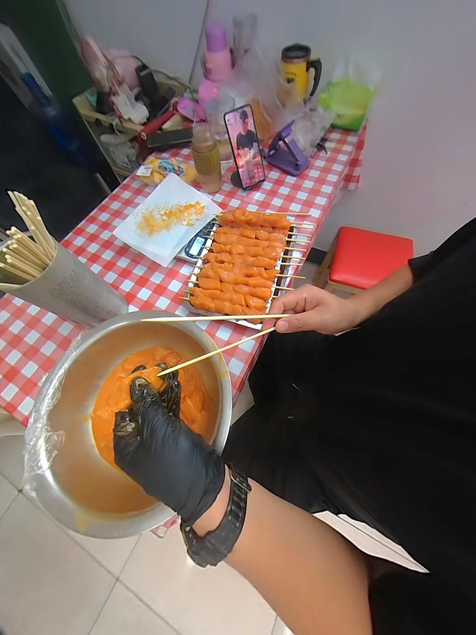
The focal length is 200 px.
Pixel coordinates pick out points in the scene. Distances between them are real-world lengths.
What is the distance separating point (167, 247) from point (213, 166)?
260 millimetres

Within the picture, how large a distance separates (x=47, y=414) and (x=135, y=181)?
0.65 meters

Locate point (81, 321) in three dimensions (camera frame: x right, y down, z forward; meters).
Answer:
(-0.292, 0.007, 0.377)

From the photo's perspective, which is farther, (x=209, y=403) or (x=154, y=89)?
(x=154, y=89)

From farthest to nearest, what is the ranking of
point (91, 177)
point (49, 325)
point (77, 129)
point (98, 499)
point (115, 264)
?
point (91, 177)
point (77, 129)
point (115, 264)
point (49, 325)
point (98, 499)

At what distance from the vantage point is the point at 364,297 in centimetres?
32.8

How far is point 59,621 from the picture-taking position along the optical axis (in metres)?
0.72

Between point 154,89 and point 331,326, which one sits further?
point 154,89

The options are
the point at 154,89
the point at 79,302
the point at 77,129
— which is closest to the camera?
the point at 79,302

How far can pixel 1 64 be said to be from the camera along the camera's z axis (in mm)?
1118

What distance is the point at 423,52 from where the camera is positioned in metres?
0.49

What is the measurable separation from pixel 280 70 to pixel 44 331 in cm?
80.4

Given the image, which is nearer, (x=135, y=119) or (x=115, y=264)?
(x=115, y=264)

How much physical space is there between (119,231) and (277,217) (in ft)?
1.26

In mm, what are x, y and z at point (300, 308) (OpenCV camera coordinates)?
(92, -13, 299)

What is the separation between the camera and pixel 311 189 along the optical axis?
538 millimetres

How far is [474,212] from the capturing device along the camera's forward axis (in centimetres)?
67.2

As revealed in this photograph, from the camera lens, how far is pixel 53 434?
0.28 m

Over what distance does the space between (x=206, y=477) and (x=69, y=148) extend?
1.69m

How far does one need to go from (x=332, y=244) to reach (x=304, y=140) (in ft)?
1.81

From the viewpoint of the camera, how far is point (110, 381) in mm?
365

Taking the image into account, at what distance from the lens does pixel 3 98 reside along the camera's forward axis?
3.479ft

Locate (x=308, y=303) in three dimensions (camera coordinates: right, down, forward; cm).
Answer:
(10.1, -2.0, 29.1)
